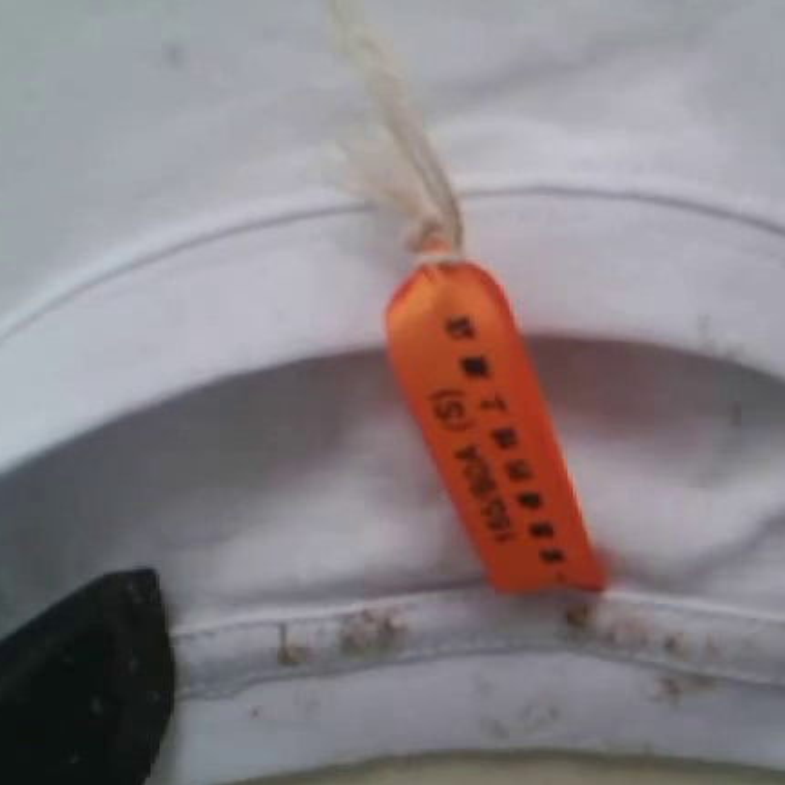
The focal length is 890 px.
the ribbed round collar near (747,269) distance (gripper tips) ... 5.6 cm
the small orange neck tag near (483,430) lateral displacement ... Left by 0.4 cm
